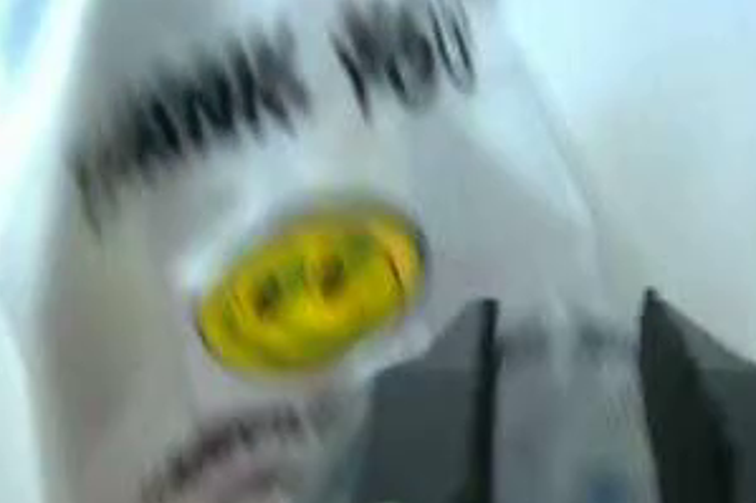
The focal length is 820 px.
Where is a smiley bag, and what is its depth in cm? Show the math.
Location: (299, 155)
Opposite edges: (16, 204), (537, 103)
Apparent size = √((537 - 16)² + (204 - 103)²) = 531 px
Physical size ≈ 26.3 cm
Distance = focal length × physical size / apparent size = 820 × 26.3 / 531 = 40.6 cm
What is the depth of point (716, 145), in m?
0.589
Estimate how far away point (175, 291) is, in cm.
42.0
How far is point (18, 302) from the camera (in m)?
0.331
